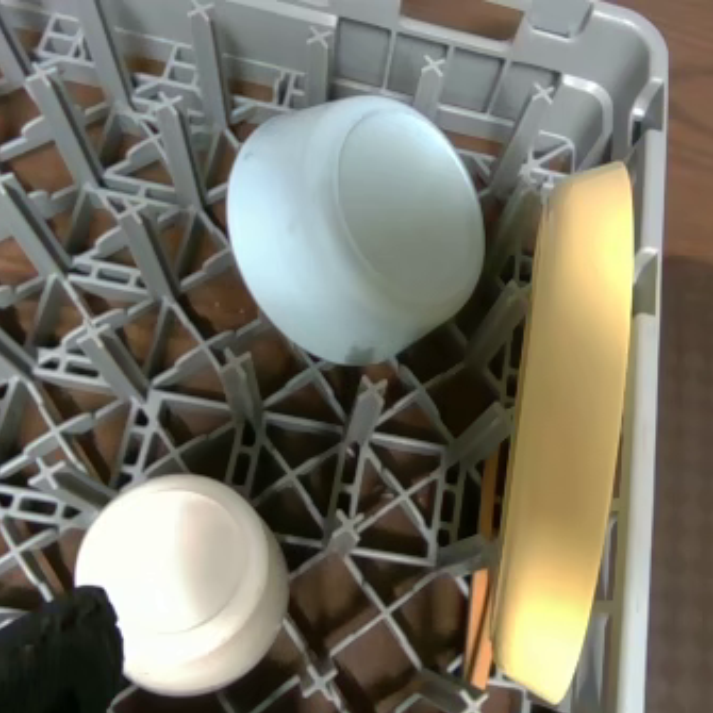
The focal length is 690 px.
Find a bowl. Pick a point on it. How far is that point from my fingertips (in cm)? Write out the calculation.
Where the fingertips would meet: pixel (411, 629), depth: about 9.5 cm
Bowl: pixel (356, 224), depth: about 26.2 cm
Forward = object depth - fingertip depth = 26.2 - 9.5 = 16.7 cm
Right of the fingertips: about -2.3 cm
Down from the fingertips: about -9.4 cm
Total distance = sqrt(forward^2 + right^2 + down^2) = sqrt(16.7^2 + (-2.3)^2 + (-9.4)^2) = 19.3 cm
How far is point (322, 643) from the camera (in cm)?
31.6
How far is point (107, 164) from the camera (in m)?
0.37
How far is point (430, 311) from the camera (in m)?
0.29
